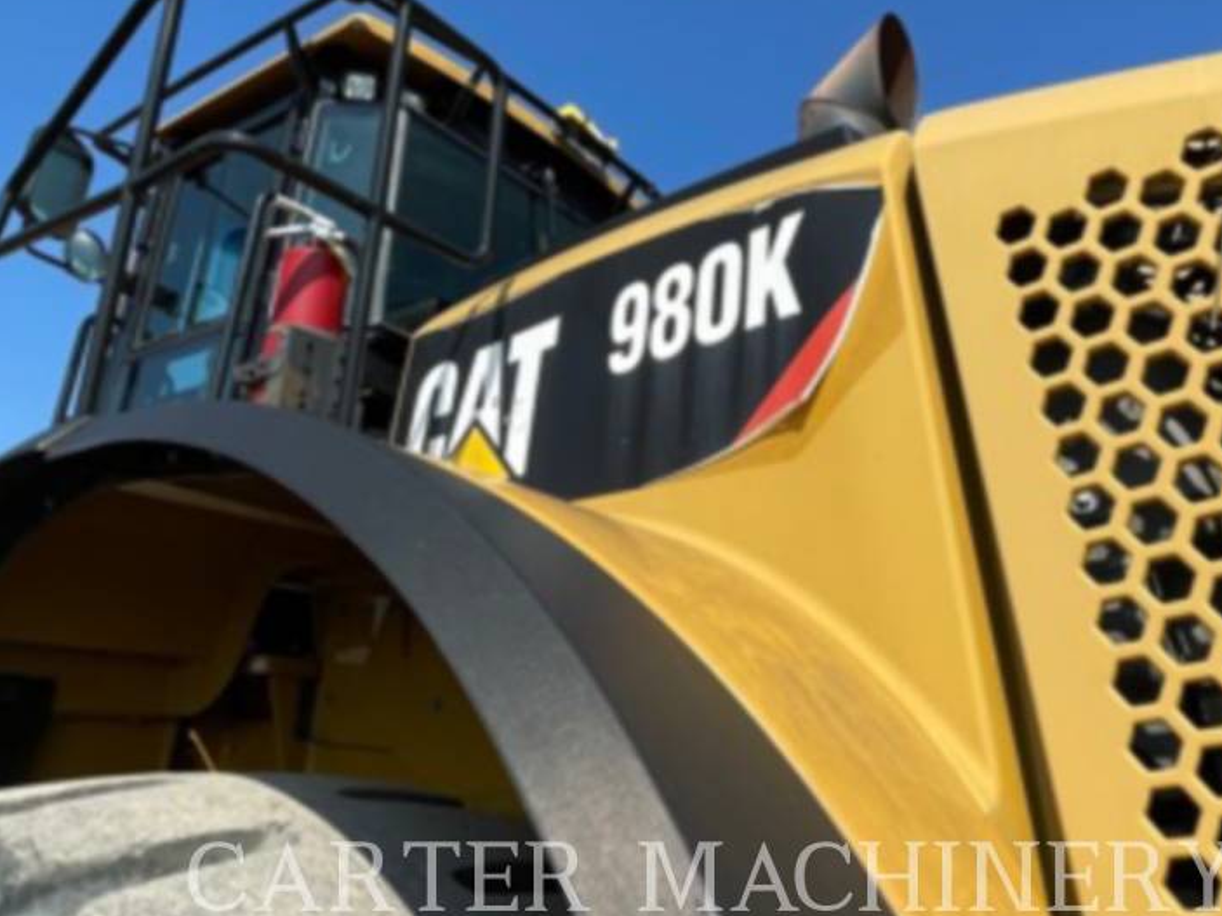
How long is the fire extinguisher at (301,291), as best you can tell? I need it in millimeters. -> 467
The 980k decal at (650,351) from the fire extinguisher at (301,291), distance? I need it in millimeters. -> 1392
